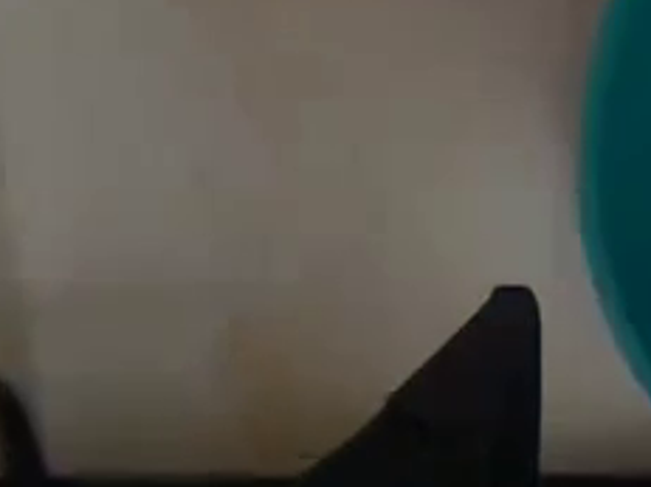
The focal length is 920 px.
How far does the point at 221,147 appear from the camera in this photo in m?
0.231

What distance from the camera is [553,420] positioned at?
0.813 ft

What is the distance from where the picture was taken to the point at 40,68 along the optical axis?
9.05 inches

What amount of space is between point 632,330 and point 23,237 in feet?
0.526

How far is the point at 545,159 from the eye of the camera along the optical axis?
21.9 centimetres

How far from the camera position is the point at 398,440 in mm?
69

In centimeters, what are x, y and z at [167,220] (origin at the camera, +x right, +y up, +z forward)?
(-3.7, 0.6, 24.1)

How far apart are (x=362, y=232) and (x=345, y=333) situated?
2.9 centimetres

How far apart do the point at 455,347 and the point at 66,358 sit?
7.59 inches

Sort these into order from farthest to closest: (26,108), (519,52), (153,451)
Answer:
(153,451) → (26,108) → (519,52)

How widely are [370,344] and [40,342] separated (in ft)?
0.278

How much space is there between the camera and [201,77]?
224 mm

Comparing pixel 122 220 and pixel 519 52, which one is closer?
pixel 519 52

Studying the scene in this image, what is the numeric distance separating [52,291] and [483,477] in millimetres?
206

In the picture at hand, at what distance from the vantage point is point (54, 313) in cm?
25.6

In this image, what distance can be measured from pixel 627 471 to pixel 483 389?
19.6 centimetres

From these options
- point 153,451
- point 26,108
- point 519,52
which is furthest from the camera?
point 153,451

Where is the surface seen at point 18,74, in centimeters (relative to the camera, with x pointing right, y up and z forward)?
(-7.0, 4.0, 23.1)

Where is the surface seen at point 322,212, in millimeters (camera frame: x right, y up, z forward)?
(0, 8, 233)

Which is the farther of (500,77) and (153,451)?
(153,451)

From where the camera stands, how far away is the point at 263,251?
0.240m

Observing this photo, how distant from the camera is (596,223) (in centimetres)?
13.9

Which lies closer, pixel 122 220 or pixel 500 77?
pixel 500 77
